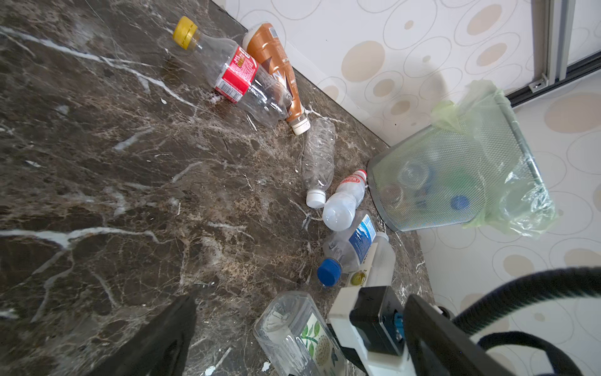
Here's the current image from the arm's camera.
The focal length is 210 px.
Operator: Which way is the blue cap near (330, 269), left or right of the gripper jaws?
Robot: Right
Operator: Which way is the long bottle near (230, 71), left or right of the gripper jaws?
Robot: Left
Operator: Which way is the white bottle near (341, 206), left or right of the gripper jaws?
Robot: Right
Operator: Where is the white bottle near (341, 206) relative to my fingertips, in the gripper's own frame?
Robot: Right: 2.8 in / down: 3.2 in / forward: 8.5 in
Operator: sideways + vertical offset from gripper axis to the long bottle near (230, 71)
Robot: Left: 3.1 in / up: 3.6 in
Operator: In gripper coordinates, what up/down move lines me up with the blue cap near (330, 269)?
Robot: Down: 5.4 in
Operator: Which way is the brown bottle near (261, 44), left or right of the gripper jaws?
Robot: Left
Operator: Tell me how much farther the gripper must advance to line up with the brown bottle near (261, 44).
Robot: 12.5 in
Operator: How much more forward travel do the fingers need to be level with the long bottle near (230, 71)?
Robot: 9.1 in
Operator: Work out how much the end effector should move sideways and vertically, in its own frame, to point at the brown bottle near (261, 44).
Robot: Left: 2.0 in / up: 5.0 in
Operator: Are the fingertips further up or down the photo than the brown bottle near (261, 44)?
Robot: Down
